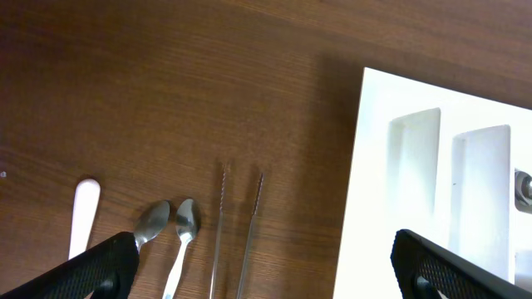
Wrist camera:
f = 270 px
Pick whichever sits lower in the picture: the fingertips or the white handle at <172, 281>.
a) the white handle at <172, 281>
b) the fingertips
a
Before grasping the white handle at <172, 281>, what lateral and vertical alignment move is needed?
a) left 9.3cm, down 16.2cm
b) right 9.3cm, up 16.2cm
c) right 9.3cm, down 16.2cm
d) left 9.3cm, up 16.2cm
a
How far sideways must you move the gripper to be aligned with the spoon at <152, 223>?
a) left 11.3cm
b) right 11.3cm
a
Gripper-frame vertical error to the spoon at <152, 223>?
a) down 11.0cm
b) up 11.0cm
a
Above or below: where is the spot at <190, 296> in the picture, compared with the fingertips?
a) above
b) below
b
